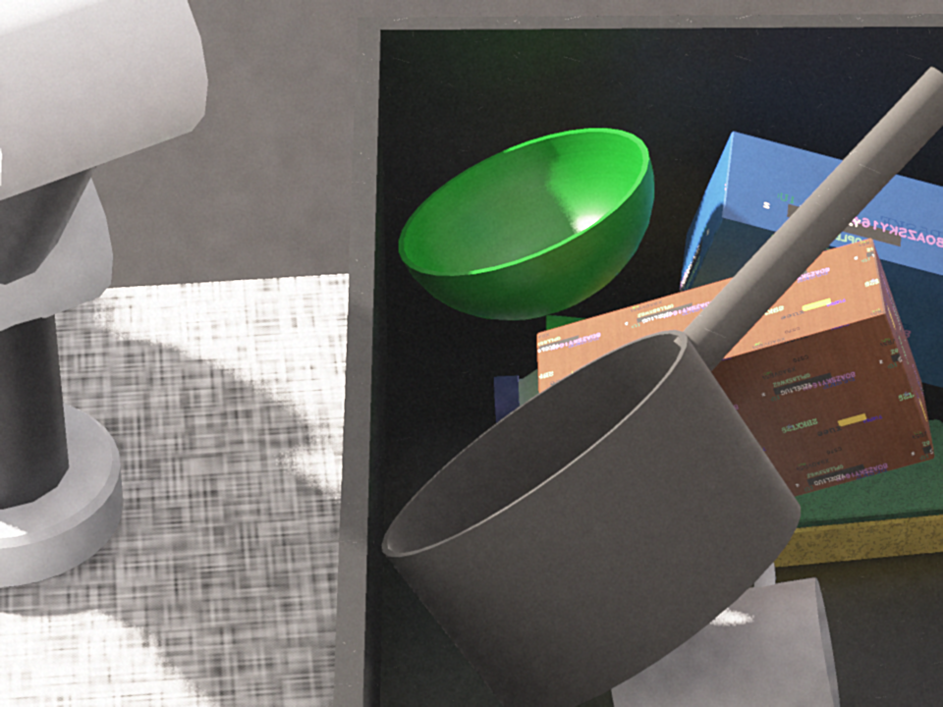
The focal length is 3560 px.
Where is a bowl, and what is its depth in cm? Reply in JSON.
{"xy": [529, 220], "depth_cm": 191.0}
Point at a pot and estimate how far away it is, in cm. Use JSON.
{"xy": [639, 491], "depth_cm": 154.7}
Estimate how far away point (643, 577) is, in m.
1.549
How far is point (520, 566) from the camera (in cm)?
155.0
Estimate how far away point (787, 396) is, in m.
1.700
